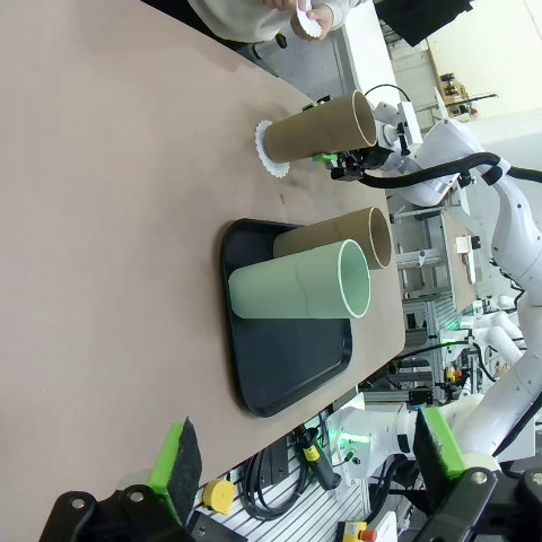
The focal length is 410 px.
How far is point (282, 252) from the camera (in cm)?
58.6
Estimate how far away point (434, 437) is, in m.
0.108
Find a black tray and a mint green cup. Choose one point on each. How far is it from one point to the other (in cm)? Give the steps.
Black tray: pixel (283, 358), depth ≈ 58.4 cm
Mint green cup: pixel (321, 282), depth ≈ 42.0 cm
Offset in the image plane ≈ 12.2 cm
Depth offset = 58.4 - 42.0 = 16.4 cm
Distance = √(offset in the image plane² + depth offset²) = √(12.2² + 16.4²) = 20.4 cm
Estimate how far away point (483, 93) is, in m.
4.307
